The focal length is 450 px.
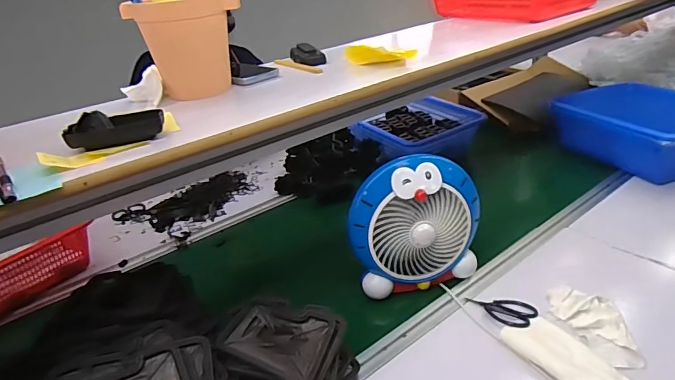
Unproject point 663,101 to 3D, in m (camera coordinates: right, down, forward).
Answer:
(0.859, -0.233, 1.169)

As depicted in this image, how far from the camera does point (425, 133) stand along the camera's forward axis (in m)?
1.22

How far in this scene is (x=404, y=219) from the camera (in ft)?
2.46

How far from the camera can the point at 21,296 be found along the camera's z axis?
0.87 metres

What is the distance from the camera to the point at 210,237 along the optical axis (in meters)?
1.03

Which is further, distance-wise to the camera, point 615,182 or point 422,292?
point 615,182

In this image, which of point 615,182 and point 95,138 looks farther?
point 615,182

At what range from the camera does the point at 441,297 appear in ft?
2.56

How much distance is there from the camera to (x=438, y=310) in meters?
0.77

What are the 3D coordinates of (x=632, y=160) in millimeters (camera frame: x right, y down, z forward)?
(694, -68, 1040)

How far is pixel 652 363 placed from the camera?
1098 millimetres

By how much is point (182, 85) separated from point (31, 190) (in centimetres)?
30.1

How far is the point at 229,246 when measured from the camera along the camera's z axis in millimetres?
1016

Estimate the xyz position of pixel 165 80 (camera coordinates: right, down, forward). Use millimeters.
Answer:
(-268, -169, 699)

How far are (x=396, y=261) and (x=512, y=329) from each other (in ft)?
0.69

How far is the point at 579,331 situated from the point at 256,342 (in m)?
0.49

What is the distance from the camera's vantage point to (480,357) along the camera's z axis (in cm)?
122.1

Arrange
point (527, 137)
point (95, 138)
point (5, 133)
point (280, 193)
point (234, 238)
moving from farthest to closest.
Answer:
point (527, 137) → point (280, 193) → point (234, 238) → point (5, 133) → point (95, 138)

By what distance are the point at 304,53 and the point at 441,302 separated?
20.33 inches

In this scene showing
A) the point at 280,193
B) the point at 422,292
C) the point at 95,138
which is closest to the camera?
the point at 95,138

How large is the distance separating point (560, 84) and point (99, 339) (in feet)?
5.13

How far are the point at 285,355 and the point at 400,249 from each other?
274mm
